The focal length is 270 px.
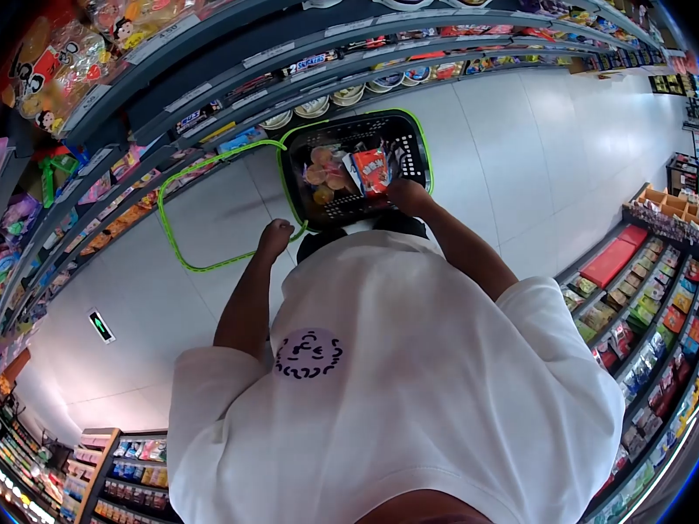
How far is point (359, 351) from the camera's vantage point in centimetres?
25.0

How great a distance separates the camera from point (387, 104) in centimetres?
113.5

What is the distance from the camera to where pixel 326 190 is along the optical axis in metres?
1.131

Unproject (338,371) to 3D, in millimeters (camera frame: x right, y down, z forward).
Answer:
(-9, 101, 234)

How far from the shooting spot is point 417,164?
37.77 inches

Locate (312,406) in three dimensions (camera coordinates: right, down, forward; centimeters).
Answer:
(-3.0, 12.2, 20.2)

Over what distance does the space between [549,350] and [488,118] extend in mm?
1481

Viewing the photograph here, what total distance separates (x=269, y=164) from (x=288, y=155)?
1.419 feet

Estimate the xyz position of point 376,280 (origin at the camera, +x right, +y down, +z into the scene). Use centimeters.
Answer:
(3.5, 2.4, 35.1)

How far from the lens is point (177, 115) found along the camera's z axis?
1.308 feet

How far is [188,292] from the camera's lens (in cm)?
129.6

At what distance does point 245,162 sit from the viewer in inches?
43.95

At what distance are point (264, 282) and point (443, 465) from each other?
0.446 meters

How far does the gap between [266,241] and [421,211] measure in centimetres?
33.1

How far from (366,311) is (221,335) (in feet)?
0.792

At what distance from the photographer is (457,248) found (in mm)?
424

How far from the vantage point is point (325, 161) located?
1064mm
